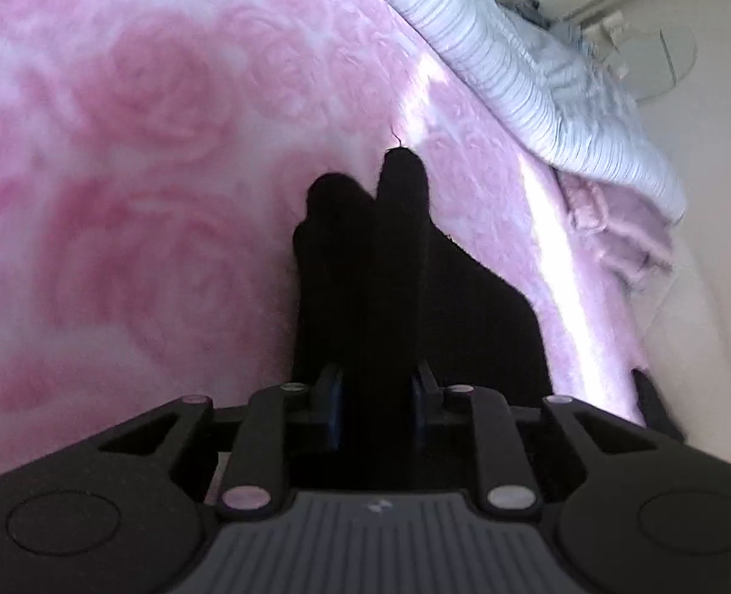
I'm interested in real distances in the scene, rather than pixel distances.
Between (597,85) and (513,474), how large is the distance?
1295mm

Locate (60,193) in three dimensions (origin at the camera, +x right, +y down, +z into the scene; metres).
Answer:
(-0.113, -0.035, 0.136)

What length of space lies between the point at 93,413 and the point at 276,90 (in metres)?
0.241

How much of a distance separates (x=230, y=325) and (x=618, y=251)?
1.134m

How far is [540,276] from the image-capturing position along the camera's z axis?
0.602 metres

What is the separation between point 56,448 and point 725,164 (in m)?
1.849

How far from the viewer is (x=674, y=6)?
4.843ft

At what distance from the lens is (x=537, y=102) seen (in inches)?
29.68

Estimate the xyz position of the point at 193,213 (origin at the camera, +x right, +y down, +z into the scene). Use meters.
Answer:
(-0.076, -0.036, 0.188)

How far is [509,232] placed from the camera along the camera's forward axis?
0.575 m

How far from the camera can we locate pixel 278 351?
0.196m

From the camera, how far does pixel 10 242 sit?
0.115 m

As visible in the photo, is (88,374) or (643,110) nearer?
(88,374)

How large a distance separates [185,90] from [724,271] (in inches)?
61.67

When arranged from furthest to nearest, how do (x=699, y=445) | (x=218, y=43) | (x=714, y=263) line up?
(x=714, y=263) → (x=699, y=445) → (x=218, y=43)

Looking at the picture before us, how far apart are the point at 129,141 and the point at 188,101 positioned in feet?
0.179

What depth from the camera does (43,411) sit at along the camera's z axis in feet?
0.354

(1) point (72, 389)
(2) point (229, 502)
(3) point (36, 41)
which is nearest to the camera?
(2) point (229, 502)

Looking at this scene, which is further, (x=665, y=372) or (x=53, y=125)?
(x=665, y=372)

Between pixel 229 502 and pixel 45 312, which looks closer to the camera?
pixel 229 502

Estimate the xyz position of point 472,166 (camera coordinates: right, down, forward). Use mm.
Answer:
(141, -171, 567)

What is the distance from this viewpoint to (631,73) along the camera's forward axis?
1.584 metres

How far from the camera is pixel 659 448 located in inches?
2.69
